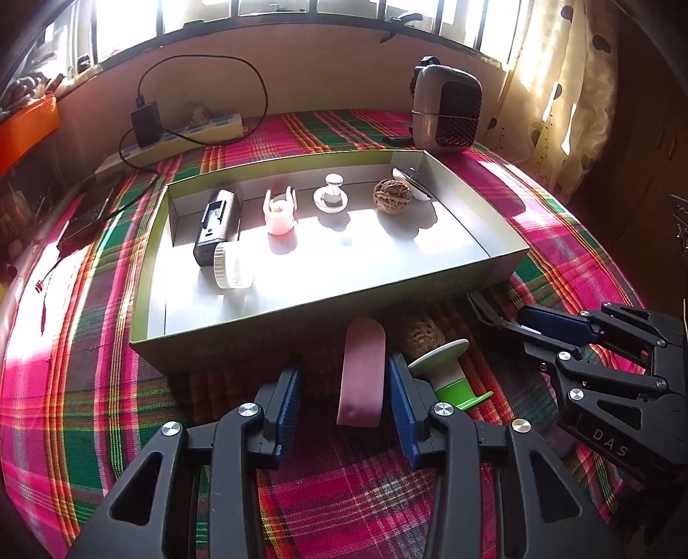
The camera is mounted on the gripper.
Operator: What distance is the surface at (308,408) from the camera at? (Unit: centimeters)
Robot: 11.6
Operator: At what distance from the camera does the surface at (319,64) appear? (Unit: centimeters)
Robot: 36.1
Operator: Estimate depth: the surface at (392,431). (Unit: centimeters)
Robot: 11.1
Operator: What's the camera depth reading for the surface at (316,82)? (Unit: centimeters)
Robot: 39.2
Operator: From this vantage point, how far off is the surface at (443,442)? (Unit: centimeters)
Robot: 6.7
Operator: Tell me how far into the scene the surface at (315,216) sits, measured from the camera. (Unit: centimeters)
Robot: 20.1
